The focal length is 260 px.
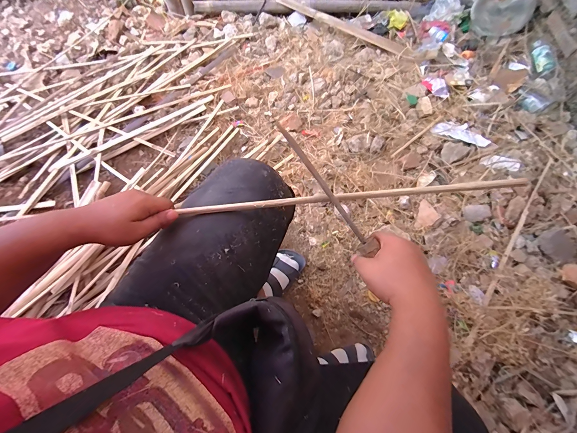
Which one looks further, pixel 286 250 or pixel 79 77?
pixel 79 77

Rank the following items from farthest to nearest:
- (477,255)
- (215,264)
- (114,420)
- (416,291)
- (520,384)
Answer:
(477,255)
(520,384)
(215,264)
(416,291)
(114,420)

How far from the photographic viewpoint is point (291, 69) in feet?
3.588

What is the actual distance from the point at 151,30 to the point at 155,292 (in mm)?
1277

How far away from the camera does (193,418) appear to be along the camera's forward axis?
260mm

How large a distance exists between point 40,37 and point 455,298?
1.821 metres

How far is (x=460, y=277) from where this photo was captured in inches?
29.20

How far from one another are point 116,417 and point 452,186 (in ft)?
1.558

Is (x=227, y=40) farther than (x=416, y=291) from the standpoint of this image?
Yes

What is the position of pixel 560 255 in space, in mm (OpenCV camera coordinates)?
(755, 108, 733)

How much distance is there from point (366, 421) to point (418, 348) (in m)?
0.091

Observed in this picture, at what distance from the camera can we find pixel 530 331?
0.653 metres

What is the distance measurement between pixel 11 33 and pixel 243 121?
1.110 metres

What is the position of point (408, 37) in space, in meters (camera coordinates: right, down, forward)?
(0.511, -0.761, 1.124)

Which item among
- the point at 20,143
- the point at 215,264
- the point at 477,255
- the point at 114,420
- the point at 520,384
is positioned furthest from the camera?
the point at 20,143

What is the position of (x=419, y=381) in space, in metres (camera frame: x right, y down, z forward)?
(0.131, 0.164, 0.263)

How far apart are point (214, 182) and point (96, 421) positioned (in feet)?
1.072

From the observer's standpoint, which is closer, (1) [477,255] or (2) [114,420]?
(2) [114,420]

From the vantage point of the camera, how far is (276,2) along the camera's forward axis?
3.755 feet

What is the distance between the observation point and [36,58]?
1093 mm

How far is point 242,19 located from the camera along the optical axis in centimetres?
114.4

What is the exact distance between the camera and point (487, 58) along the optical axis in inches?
42.17

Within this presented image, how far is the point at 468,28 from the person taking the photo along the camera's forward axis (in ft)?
3.767
